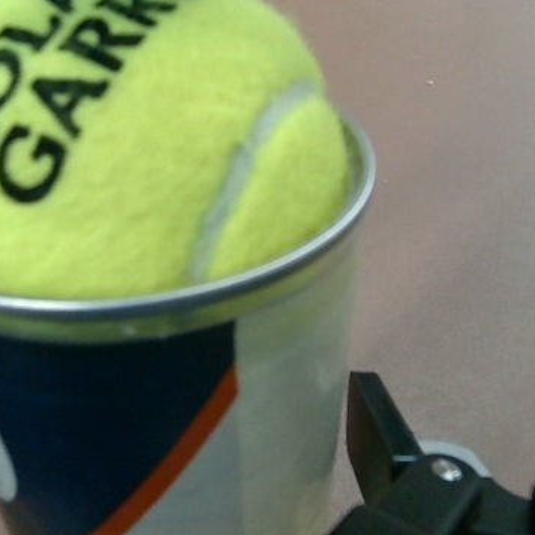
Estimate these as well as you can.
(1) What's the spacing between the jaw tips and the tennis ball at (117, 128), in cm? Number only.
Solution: 10.8
